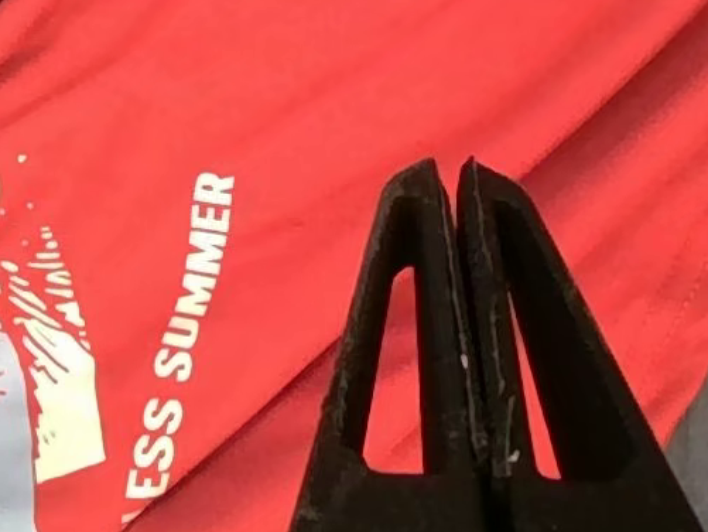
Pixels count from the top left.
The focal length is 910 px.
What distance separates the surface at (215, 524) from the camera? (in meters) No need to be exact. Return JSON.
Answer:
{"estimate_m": 0.27}
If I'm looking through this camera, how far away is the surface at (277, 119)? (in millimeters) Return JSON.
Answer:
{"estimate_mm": 254}
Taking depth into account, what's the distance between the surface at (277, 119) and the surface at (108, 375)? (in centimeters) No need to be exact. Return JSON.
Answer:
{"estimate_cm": 9}
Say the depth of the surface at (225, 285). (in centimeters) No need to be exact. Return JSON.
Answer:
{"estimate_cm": 26}
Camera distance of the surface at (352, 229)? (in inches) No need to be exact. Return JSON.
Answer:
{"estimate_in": 10}
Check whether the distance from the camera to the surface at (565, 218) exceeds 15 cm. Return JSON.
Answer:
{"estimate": true}
